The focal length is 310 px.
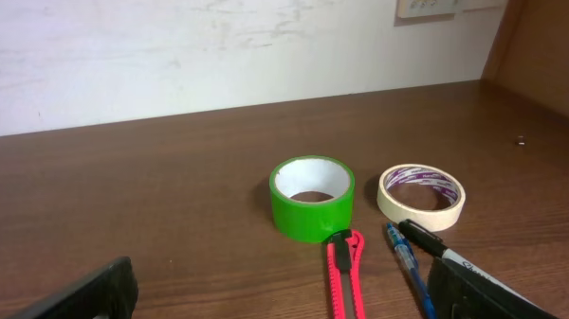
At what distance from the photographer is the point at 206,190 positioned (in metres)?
0.400

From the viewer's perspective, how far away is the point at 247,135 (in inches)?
20.21

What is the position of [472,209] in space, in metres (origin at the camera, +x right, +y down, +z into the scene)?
(0.212, 0.057, 0.343)

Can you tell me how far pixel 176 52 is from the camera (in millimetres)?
546

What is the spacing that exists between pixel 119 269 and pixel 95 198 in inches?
14.62

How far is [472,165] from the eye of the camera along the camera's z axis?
16.26 inches

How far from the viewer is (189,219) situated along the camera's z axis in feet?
1.171

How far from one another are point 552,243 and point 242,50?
0.516 meters

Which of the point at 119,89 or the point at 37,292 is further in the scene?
the point at 119,89

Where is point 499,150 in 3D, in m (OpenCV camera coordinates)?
(0.310, -0.014, 0.440)

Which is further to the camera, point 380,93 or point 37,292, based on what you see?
point 380,93

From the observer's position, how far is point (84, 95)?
56.0 cm

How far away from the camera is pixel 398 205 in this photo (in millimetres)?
321

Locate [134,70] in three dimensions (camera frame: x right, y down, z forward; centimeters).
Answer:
(-27.0, -16.0, 55.1)

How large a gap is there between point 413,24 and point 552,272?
0.479m

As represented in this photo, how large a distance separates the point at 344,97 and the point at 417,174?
293mm

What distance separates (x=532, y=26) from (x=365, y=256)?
57.6 cm

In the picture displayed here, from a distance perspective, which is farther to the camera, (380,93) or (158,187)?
(380,93)

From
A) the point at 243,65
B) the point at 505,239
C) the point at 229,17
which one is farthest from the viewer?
the point at 243,65

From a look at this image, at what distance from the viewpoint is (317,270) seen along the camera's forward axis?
0.289 meters

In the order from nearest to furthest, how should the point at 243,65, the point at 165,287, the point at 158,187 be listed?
1. the point at 165,287
2. the point at 158,187
3. the point at 243,65

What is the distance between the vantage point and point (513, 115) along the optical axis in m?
0.527

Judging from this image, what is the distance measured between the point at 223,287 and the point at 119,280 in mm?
212
